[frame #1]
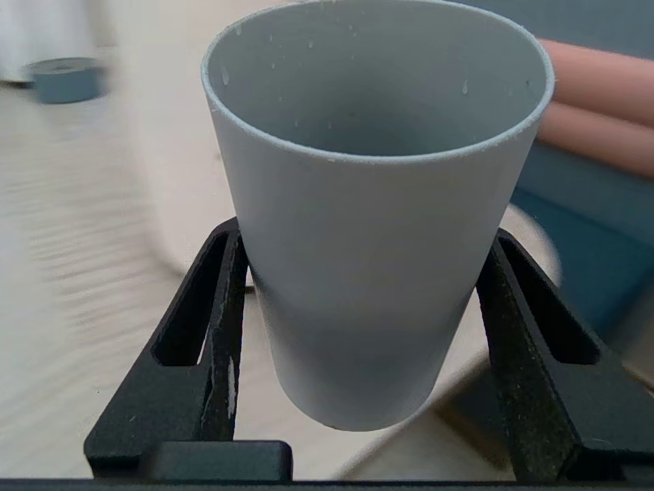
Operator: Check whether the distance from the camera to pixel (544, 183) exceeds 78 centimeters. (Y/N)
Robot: Y
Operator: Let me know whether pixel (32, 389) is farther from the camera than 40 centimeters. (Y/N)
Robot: N
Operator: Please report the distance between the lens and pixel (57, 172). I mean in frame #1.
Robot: 60.4 centimeters
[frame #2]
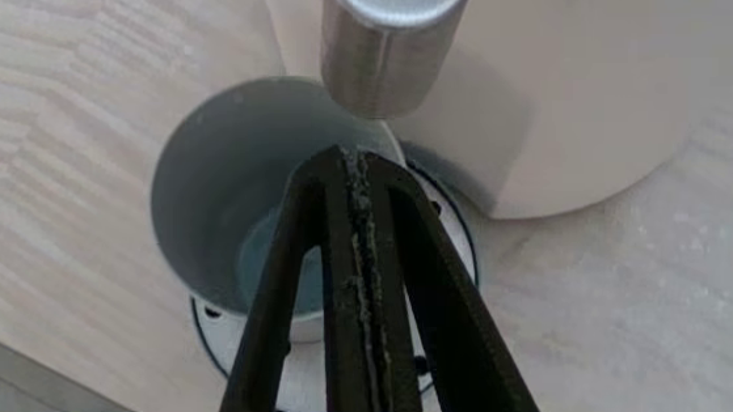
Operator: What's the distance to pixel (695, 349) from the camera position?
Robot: 37.4 centimeters
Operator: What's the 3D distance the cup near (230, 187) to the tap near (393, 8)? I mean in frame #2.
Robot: 14.6 centimeters
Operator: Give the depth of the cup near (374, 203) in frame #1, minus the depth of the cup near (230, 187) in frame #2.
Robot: -19.7 centimeters
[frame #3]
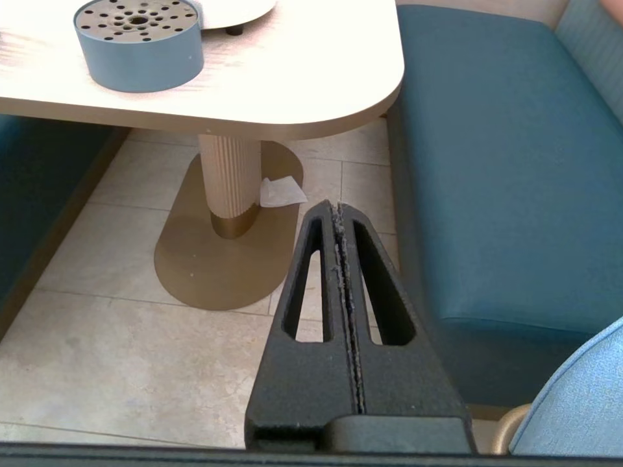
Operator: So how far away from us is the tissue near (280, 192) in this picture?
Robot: 132.4 centimeters
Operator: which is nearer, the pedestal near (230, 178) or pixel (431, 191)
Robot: Pixel (431, 191)
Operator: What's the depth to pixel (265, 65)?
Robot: 44.8 centimeters
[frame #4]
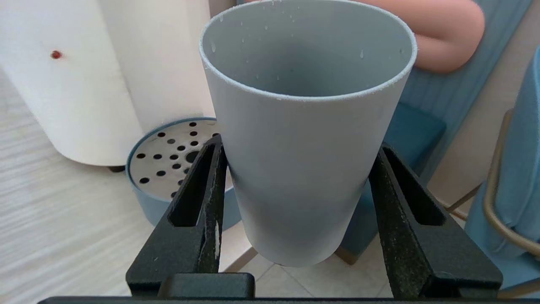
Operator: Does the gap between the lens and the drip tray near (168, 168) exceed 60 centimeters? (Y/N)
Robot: N
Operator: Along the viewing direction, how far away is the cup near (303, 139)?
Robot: 7.8 centimeters
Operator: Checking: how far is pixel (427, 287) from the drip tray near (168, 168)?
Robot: 23.6 centimeters
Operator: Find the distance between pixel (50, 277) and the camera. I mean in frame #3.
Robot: 106.9 centimeters
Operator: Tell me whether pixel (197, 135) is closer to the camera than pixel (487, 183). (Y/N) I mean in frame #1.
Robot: N
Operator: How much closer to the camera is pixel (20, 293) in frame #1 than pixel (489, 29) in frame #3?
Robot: 82.7 centimeters
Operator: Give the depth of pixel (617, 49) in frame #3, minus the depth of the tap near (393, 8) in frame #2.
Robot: 89.2 centimeters
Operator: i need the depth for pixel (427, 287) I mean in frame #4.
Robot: 7.1 centimeters
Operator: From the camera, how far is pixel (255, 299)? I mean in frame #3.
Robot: 108.2 centimeters
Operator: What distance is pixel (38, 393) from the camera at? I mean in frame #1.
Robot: 31.6 centimeters
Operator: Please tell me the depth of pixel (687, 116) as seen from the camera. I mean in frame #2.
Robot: 30.6 centimeters
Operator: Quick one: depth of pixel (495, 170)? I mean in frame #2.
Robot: 32.7 centimeters
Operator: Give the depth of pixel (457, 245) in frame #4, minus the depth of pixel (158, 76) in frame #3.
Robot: -32.0 centimeters
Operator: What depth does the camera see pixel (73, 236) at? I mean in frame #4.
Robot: 26.3 centimeters
